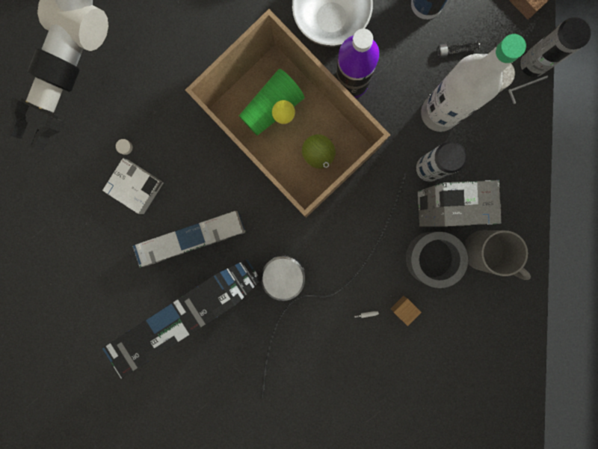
spatial distance the box located at (132, 186) to the can located at (282, 278):
34.4cm
Euclidean distance the bolt located at (456, 49) to the ball located at (283, 111):
36.4cm
range to the box located at (132, 186):
81.4cm
range the point at (116, 191) to the point at (270, 227):
30.9cm
the can located at (282, 278) depth estimate:
79.5cm
estimated 3D distance, the point at (352, 143) to the point at (80, 224):
57.4cm
the bolt located at (456, 49) z-depth:
80.1cm
the ball located at (283, 111) observed depth:
73.6cm
